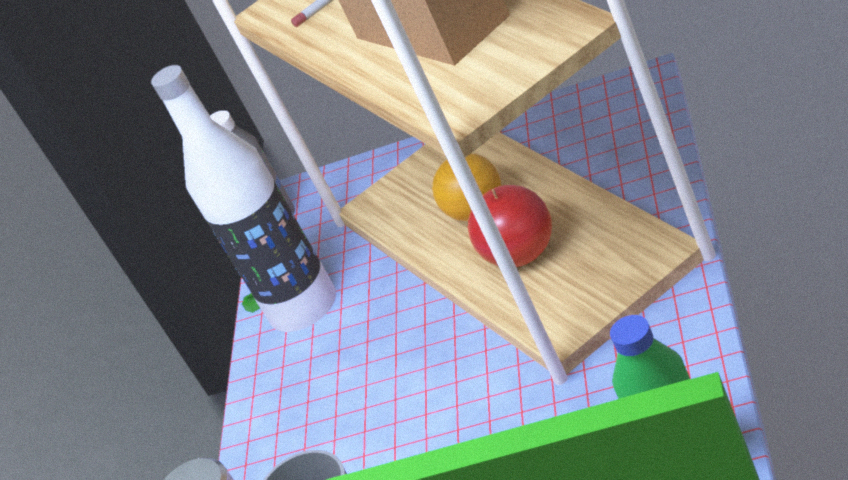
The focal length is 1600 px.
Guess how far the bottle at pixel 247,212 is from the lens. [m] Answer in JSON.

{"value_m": 1.51}

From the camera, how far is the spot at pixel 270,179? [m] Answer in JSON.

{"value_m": 1.53}

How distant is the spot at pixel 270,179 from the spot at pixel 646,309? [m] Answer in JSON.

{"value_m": 0.38}

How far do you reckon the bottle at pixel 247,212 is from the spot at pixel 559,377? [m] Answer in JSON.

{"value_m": 0.34}

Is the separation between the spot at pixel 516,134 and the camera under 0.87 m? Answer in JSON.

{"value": false}

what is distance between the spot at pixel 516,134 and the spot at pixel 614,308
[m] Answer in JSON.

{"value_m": 0.34}

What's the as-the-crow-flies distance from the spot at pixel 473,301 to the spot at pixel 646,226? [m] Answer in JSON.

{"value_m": 0.18}

